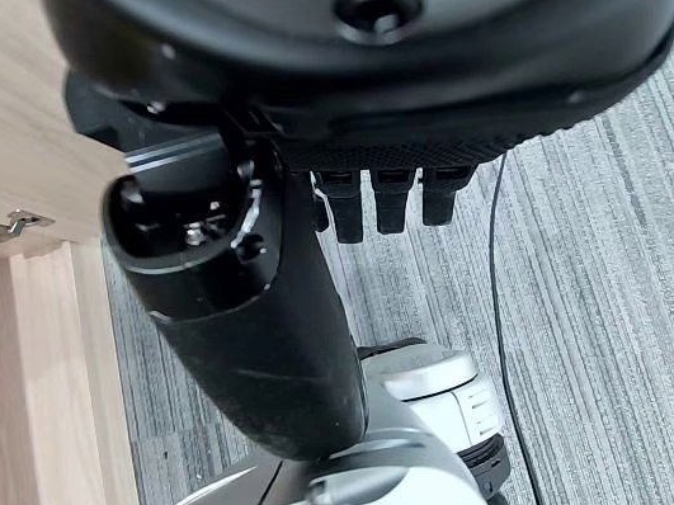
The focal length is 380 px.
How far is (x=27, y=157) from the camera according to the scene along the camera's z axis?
0.428 metres

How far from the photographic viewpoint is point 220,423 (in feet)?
2.008

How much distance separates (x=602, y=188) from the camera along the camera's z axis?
22.35 inches

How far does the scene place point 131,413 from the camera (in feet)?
2.082

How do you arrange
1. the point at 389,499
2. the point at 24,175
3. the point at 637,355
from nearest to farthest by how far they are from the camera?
the point at 389,499, the point at 24,175, the point at 637,355

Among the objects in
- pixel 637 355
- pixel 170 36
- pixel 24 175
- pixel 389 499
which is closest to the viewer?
pixel 170 36

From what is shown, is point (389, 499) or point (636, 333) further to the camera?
point (636, 333)

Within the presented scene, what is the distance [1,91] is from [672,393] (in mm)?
858

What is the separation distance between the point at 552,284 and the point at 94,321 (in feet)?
2.349

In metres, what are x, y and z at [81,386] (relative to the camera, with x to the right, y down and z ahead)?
(-0.381, 0.201, 0.576)

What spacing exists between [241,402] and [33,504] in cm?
72.9

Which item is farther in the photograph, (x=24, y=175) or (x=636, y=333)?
(x=636, y=333)

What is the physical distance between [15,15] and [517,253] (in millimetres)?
614

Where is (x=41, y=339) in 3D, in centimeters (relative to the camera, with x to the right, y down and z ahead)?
(-45.2, 13.4, 59.3)

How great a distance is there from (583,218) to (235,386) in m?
0.635

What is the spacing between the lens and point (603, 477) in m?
0.514

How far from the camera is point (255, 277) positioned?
0.191 ft

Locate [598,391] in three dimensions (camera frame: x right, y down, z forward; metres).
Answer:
(0.379, 0.201, 0.531)

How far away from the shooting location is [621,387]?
52.7 cm

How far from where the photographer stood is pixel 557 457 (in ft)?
1.732

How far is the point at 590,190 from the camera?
1.870 feet

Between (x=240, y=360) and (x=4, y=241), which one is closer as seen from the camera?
(x=240, y=360)

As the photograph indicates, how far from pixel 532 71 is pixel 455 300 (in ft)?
1.864
